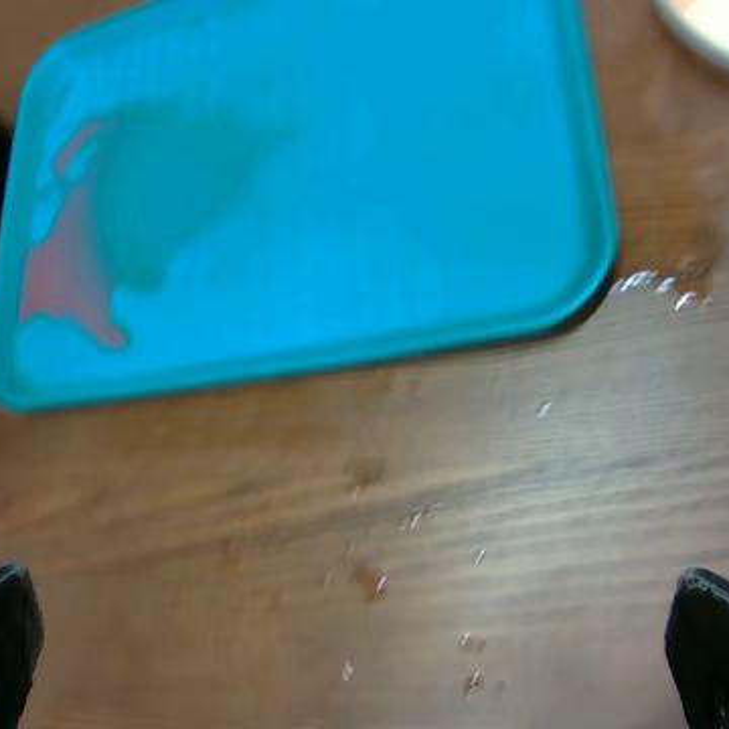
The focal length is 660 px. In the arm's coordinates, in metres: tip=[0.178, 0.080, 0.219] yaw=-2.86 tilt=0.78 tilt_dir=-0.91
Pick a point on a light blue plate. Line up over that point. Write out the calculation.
Light blue plate: pixel (308, 193)
Spot straight below the gripper: (522, 571)
Gap right in the picture: about -0.115 m
Gap up in the picture: about 0.219 m
Picture right, in the arm's axes = (cos(yaw), sin(yaw)) = (cos(-2.86), sin(-2.86)) = (-0.961, -0.278)
Picture up, in the arm's axes = (-sin(yaw), cos(yaw)) = (0.278, -0.961)
Move = gap right * picture right + gap up * picture up = -0.115 * (-0.961, -0.278) + 0.219 * (0.278, -0.961) = (0.171, -0.178) m
New position = tip + move = (0.178, 0.080) + (0.171, -0.178) = (0.349, -0.098) m
Length of the move = sqrt(0.171^2 + (-0.178)^2) = 0.247 m
Lined up already (within 0.02 m)? 0.247 >= 0.02, so no
